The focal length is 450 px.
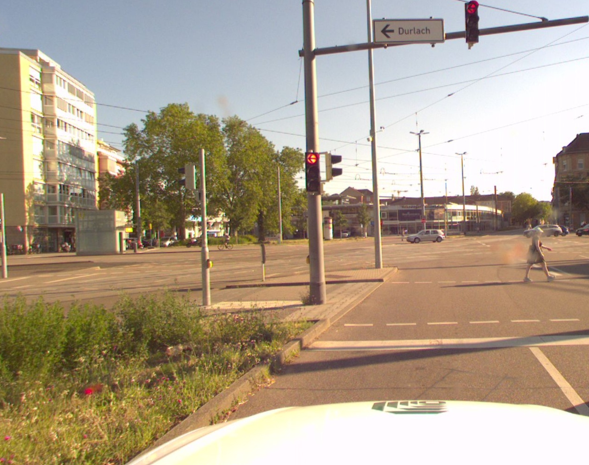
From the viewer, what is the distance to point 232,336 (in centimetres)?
629

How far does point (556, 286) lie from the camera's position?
10.5m

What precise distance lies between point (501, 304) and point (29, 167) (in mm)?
63519

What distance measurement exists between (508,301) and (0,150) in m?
63.3

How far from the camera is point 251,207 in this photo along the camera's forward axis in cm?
7221

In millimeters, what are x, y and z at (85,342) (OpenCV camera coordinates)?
(-2339, 1283, 6116)

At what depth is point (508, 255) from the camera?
21.6 m

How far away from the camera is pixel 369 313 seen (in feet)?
27.1

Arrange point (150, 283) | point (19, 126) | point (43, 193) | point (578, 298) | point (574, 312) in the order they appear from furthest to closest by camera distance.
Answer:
point (43, 193) → point (19, 126) → point (150, 283) → point (578, 298) → point (574, 312)

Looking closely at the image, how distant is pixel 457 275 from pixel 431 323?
7781 mm

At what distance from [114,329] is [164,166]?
221ft

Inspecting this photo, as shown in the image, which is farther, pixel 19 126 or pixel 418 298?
pixel 19 126

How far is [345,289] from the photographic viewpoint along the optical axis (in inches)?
459

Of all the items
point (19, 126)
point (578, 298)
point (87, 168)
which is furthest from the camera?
point (87, 168)

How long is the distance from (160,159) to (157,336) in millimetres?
63688

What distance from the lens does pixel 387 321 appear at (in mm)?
7406

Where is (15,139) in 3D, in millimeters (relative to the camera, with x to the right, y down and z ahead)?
(-29951, -10387, 59952)

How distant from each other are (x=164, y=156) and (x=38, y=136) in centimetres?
1368

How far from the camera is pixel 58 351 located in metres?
5.75

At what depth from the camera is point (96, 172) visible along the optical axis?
8088 centimetres

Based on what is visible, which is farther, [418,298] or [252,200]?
[252,200]

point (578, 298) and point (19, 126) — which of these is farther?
point (19, 126)

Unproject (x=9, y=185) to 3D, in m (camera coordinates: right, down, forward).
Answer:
(-30.45, -5.30, 59.85)
